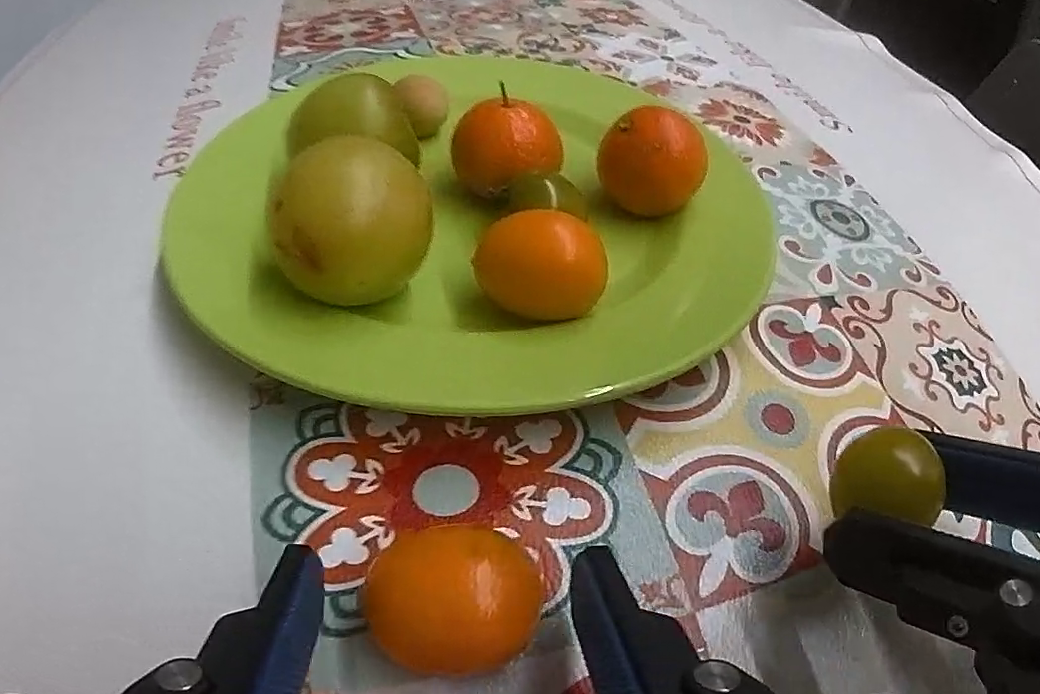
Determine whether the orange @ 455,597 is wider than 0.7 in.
Yes

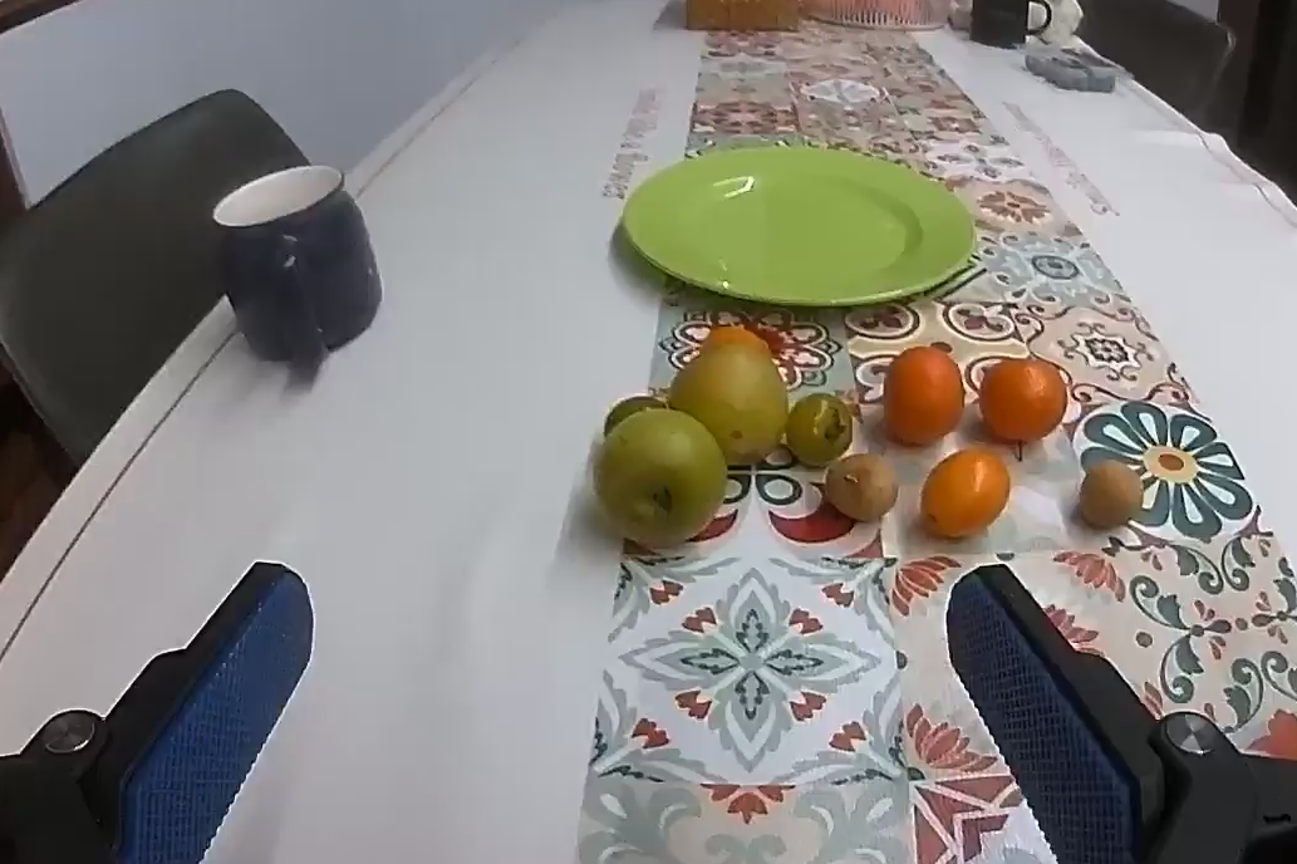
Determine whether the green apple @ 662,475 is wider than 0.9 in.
Yes

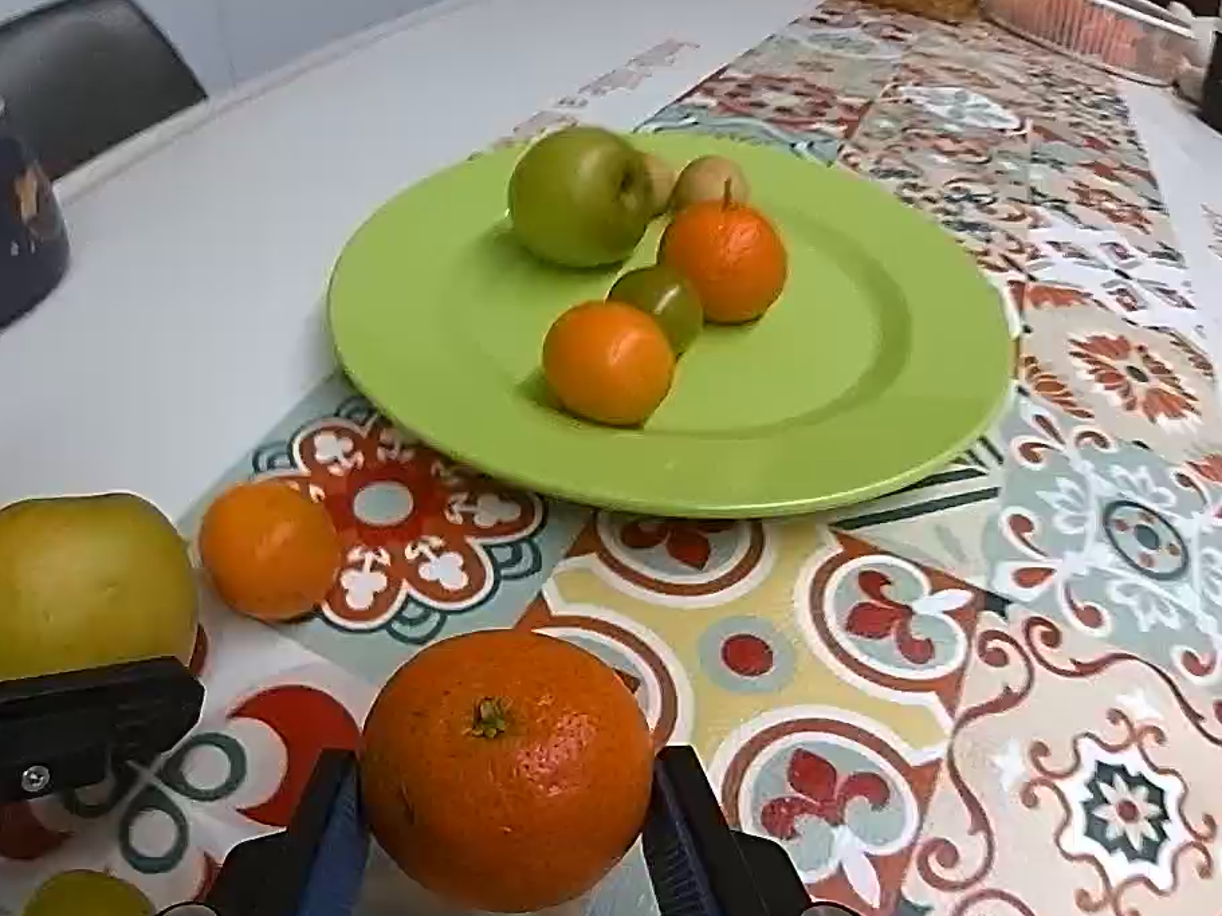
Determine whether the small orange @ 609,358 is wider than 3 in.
No

